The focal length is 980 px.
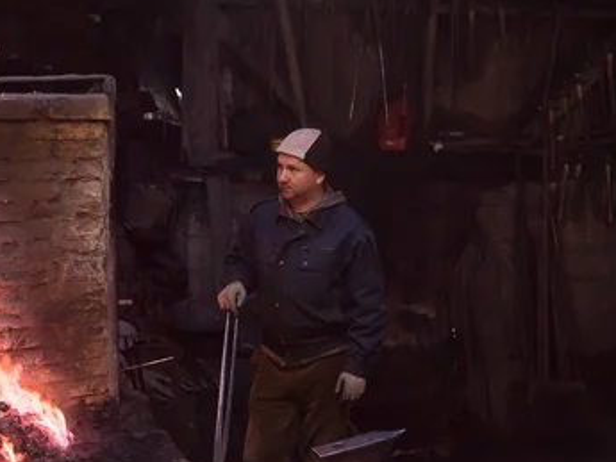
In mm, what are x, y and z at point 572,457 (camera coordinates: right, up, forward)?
(2422, -2080, 8818)

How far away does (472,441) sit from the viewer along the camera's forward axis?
9253mm

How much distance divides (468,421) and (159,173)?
12.4ft

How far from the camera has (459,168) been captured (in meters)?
9.41

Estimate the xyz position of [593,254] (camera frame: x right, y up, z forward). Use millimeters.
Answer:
(2824, -229, 9524)

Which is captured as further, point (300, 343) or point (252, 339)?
point (252, 339)

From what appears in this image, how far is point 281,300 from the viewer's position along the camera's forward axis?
584 cm

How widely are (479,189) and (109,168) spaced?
4757 millimetres

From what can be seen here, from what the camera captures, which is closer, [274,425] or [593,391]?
[274,425]

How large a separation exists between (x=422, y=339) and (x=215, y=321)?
2.08 meters

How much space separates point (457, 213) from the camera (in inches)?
368

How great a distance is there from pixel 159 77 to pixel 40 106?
12.1ft

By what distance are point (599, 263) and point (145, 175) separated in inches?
176

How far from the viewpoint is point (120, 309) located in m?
8.50

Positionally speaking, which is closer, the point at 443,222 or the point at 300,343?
the point at 300,343

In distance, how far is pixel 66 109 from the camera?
5.35 metres

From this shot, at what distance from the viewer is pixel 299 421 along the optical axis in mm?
6141

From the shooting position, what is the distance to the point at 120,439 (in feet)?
17.7

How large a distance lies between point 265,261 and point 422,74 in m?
3.81

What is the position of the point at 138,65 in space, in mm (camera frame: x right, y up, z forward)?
(-1522, 1493, 8888)

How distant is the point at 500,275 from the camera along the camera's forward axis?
9483 mm
